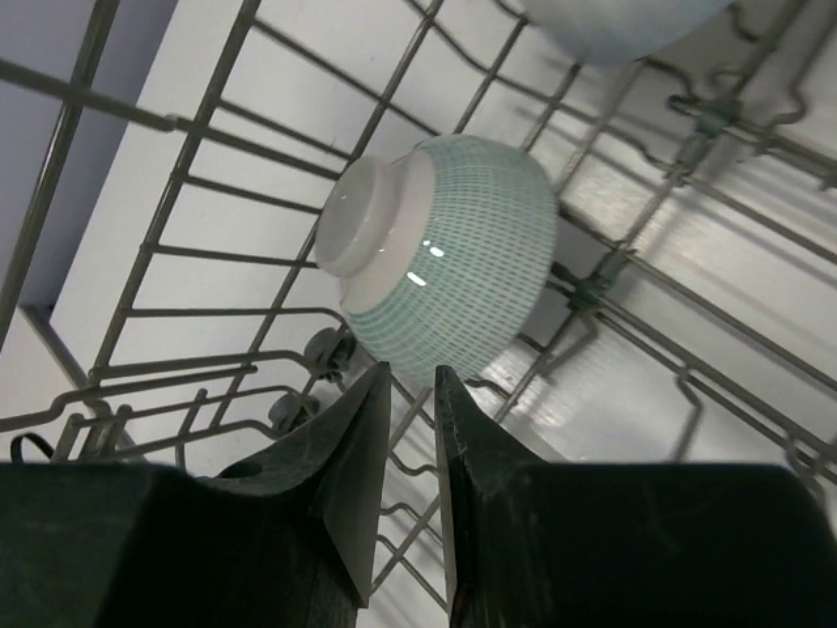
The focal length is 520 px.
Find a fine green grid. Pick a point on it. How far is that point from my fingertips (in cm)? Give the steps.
Where the fingertips would meet: pixel (410, 375), depth ≈ 14.9 cm
Fine green grid: pixel (445, 262), depth ≈ 17.8 cm
Forward = object depth - fingertip depth = 17.8 - 14.9 = 2.9 cm
Right of the fingertips ≈ 1.1 cm
Down from the fingertips ≈ -3.5 cm
Straight-line distance = sqrt(forward^2 + right^2 + down^2) = sqrt(2.9^2 + 1.1^2 + (-3.5)^2) = 4.7 cm
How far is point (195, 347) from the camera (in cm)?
40.9
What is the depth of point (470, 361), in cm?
19.4
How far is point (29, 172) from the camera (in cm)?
46.6
